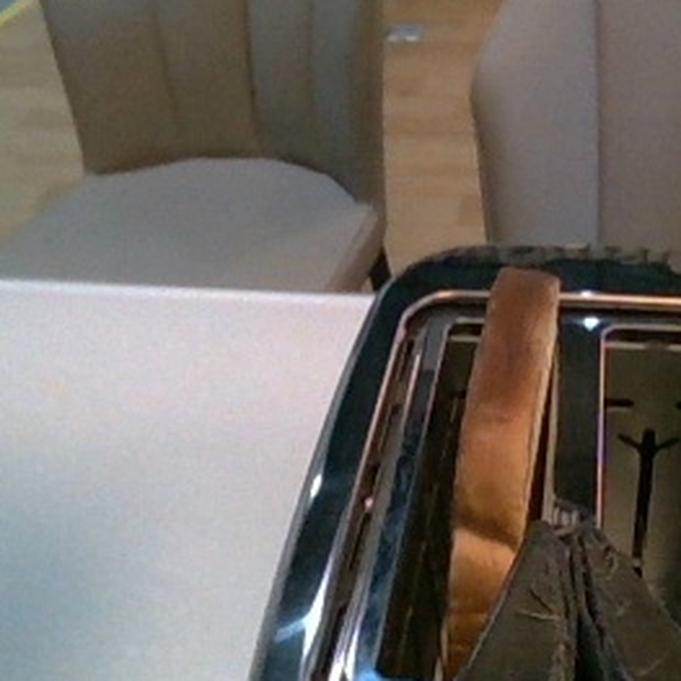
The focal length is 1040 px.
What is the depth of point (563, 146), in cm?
100.9
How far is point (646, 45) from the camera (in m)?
1.000
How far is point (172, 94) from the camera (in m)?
1.438
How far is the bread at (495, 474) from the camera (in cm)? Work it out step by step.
Actual span: about 1.9 cm
Opposite edges: (456, 468), (530, 480)
Span in the image = sqrt((530 - 456)^2 + (480 - 468)^2) = 75 px
Distance from the camera = focal length * actual span / span in the image = 1040 * 1.9 / 75 = 26.3 cm
